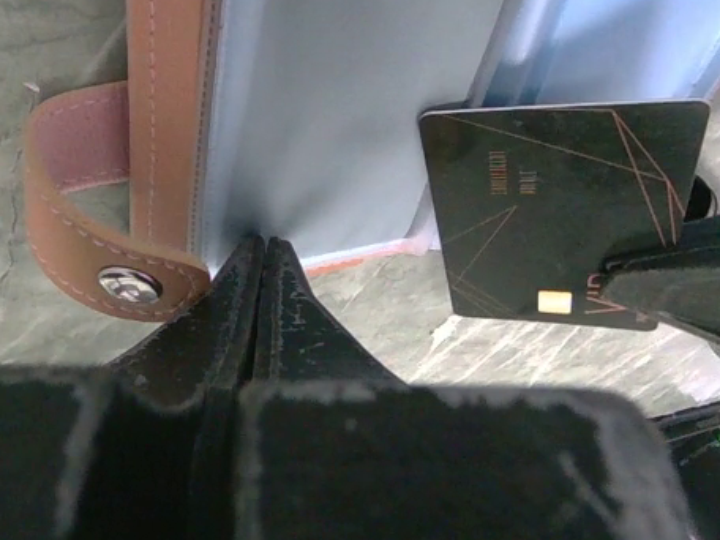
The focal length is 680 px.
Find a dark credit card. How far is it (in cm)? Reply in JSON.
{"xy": [559, 180], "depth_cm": 15.1}
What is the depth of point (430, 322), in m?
0.22
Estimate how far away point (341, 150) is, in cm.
13.9
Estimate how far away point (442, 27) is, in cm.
12.7
